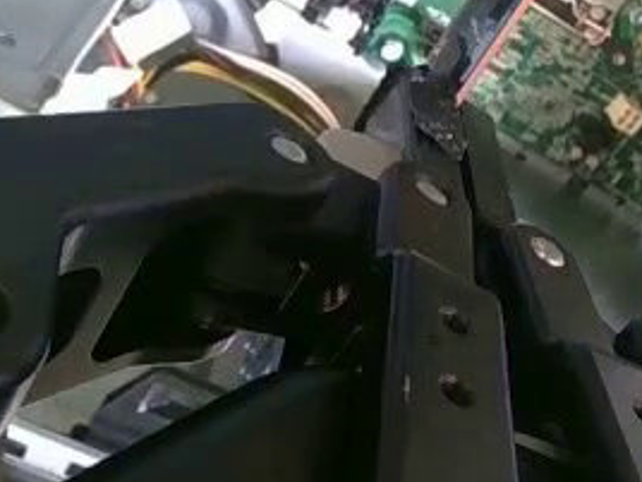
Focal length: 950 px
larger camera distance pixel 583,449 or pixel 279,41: pixel 279,41
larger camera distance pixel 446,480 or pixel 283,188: pixel 283,188
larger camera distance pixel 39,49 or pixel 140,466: pixel 39,49
